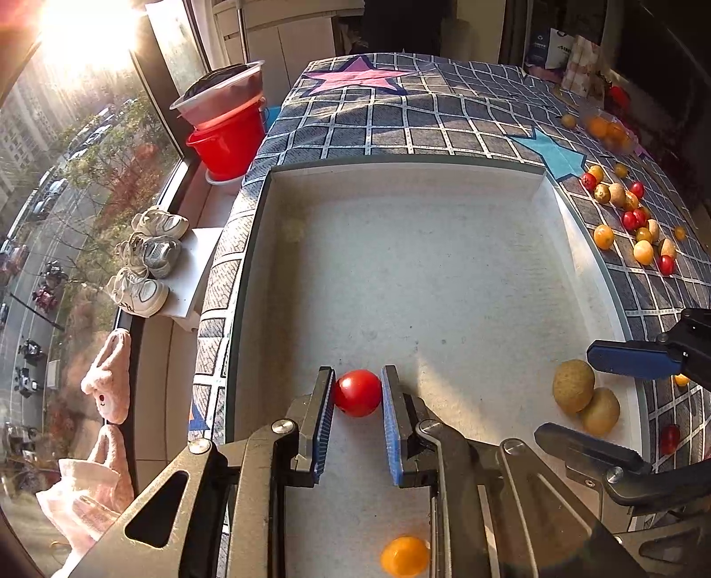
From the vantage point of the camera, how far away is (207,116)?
694 mm

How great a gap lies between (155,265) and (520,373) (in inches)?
31.02

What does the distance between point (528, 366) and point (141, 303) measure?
754mm

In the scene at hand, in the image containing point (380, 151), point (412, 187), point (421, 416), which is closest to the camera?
point (421, 416)

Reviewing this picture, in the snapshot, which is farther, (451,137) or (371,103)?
(371,103)

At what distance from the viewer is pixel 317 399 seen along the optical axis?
0.096 meters

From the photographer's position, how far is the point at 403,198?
0.188m

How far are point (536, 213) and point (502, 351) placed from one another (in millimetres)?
128

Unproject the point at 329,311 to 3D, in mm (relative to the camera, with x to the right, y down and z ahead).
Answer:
(-16, 4, 151)

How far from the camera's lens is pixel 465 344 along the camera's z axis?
0.137 meters

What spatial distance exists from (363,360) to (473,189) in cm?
15.1

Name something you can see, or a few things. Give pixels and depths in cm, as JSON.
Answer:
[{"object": "tray", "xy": [400, 171], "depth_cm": 17.3}, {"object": "red tomato", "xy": [357, 392], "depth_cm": 10.9}]

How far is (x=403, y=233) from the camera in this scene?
17.3 cm

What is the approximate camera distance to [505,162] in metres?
0.161

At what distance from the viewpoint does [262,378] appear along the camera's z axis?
126mm

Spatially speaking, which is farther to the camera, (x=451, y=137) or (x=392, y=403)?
(x=451, y=137)

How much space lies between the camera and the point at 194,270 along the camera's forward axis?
0.622 metres

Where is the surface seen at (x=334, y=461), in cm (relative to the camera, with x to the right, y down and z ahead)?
(-1.1, 7.5, 11.5)
